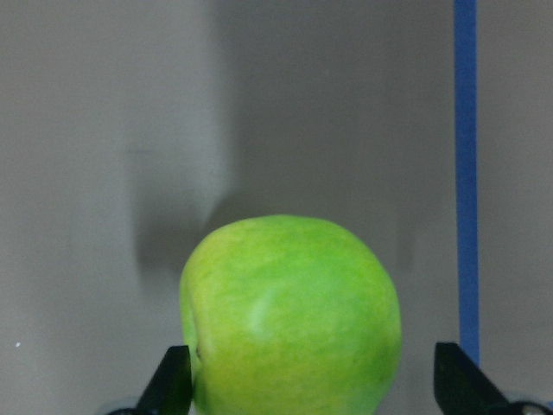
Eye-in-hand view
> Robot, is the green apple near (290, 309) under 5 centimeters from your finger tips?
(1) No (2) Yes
2
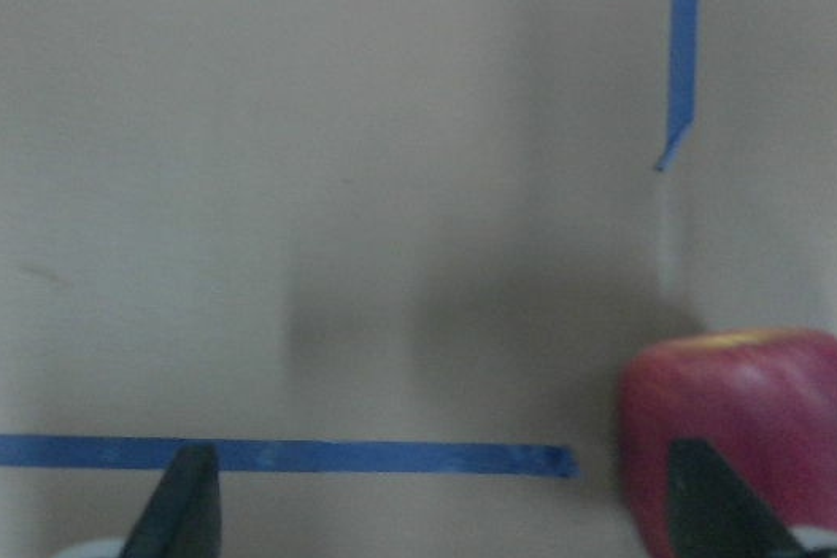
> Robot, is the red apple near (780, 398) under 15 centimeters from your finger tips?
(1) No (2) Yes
2
